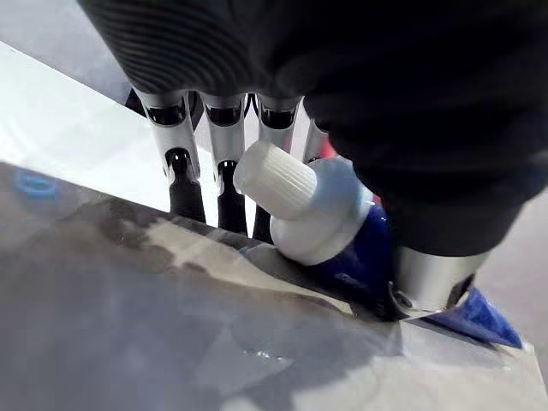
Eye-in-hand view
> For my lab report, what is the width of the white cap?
About 2 cm.
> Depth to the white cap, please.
About 8 cm.
